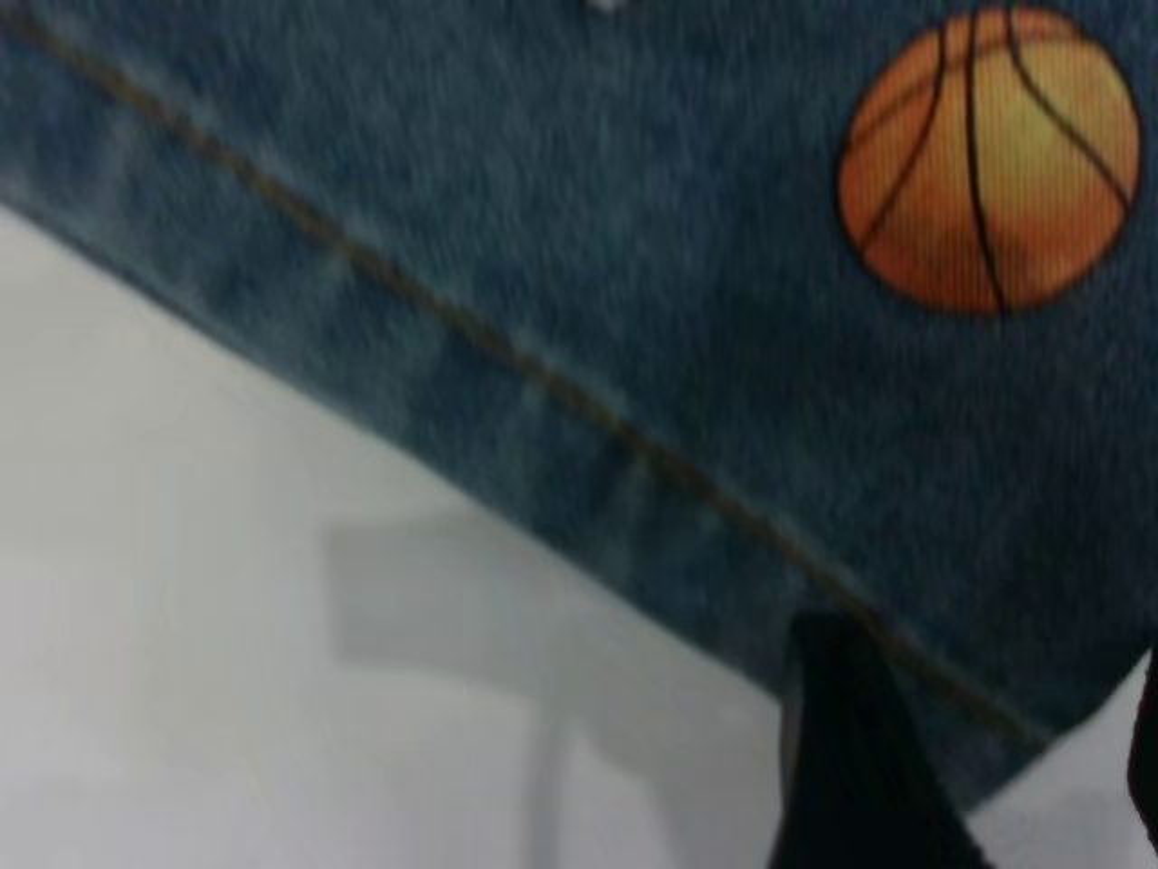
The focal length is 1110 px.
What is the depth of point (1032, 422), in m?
0.118
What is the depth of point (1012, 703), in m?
0.129
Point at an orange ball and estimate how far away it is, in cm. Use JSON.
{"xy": [990, 156], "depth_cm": 10.8}
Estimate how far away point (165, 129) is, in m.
0.112
